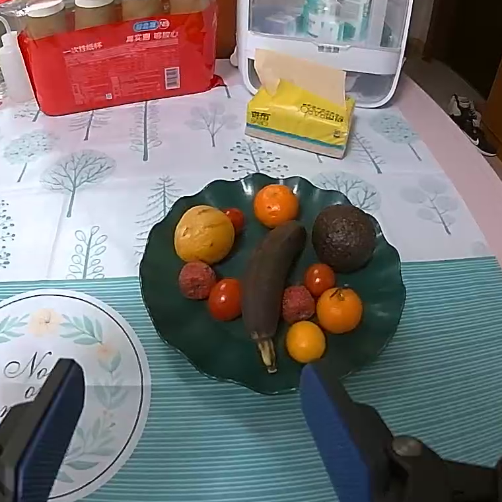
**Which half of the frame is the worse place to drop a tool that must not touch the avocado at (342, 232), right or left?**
right

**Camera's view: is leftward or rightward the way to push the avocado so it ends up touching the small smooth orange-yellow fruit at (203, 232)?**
leftward

